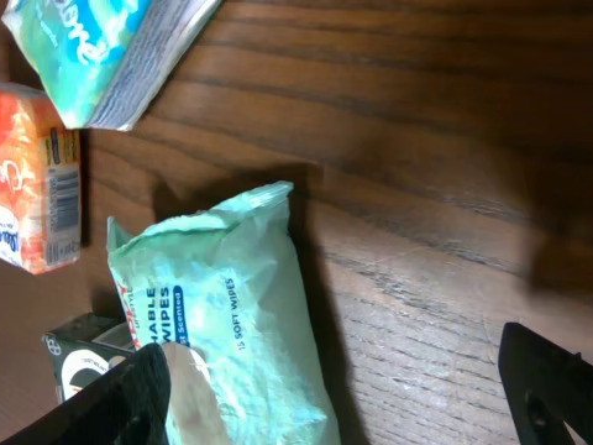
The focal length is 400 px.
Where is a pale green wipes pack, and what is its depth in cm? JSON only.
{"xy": [205, 272], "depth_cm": 11.7}
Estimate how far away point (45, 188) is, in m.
0.158
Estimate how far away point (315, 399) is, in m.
0.126
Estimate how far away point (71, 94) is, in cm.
12.4
